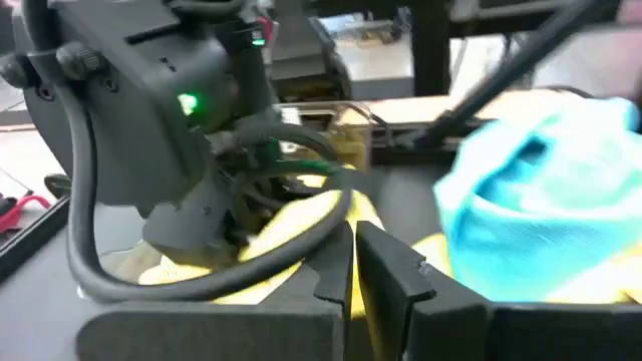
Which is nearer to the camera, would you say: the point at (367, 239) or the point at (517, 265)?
The point at (367, 239)
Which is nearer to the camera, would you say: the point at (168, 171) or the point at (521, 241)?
The point at (168, 171)
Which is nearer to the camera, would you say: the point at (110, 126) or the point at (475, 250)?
The point at (110, 126)
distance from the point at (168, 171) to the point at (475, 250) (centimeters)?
22.4 cm
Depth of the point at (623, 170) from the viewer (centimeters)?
22.5 cm
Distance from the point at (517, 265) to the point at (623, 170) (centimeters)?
9.8 cm
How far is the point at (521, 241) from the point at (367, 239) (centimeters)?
19.1 cm
